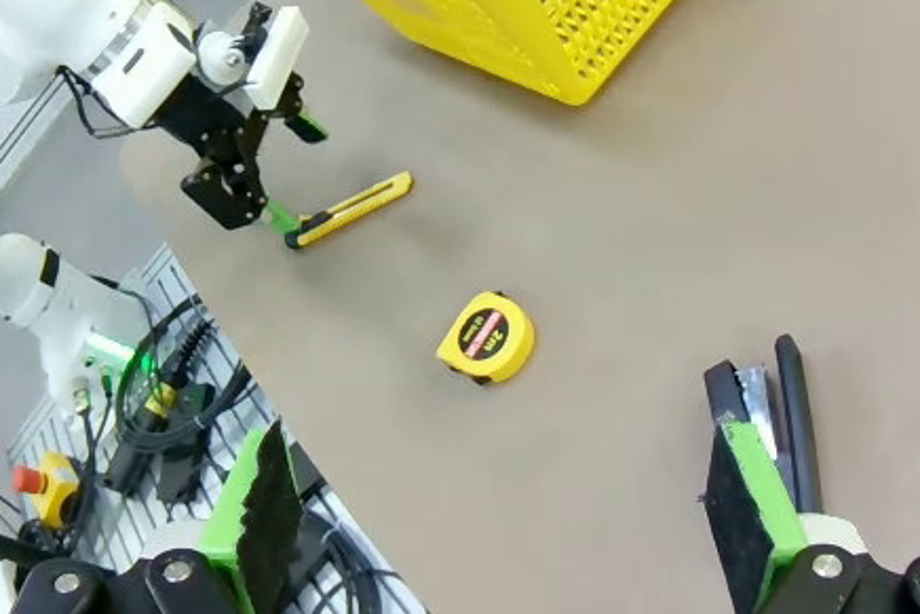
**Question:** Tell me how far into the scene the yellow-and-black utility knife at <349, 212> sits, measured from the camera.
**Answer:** Around 69.1 centimetres.

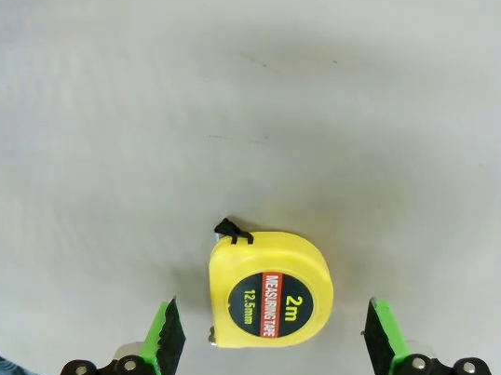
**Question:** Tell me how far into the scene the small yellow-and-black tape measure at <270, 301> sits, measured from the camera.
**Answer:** Around 14.8 centimetres.

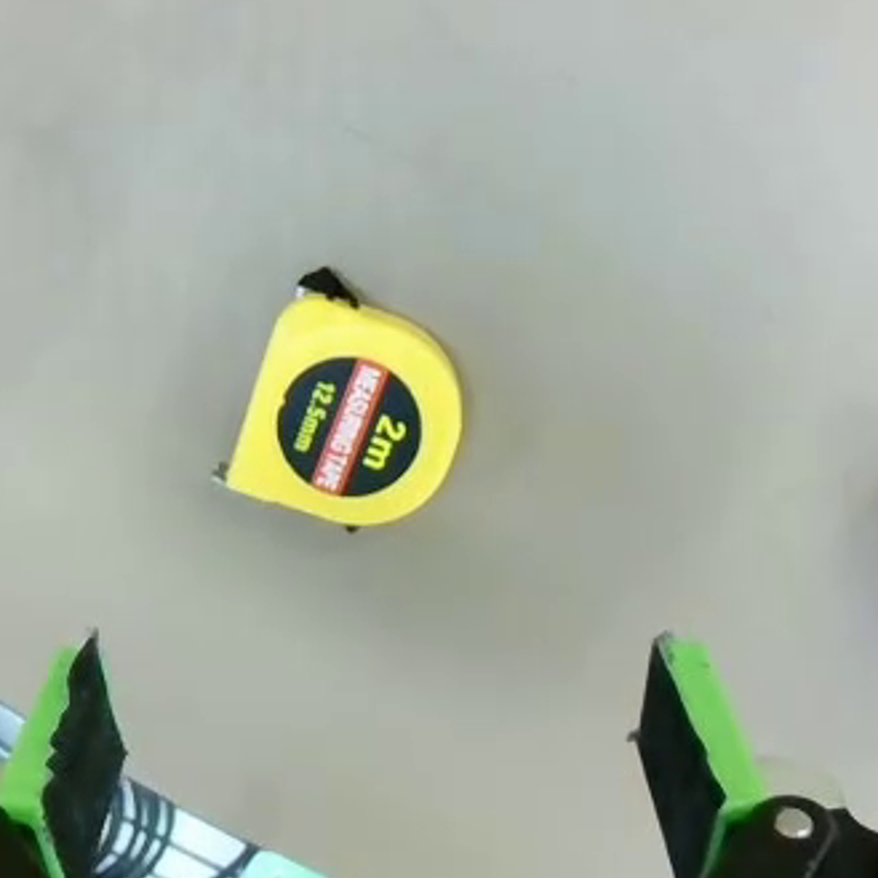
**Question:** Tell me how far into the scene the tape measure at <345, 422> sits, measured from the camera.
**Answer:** Around 25.7 centimetres.

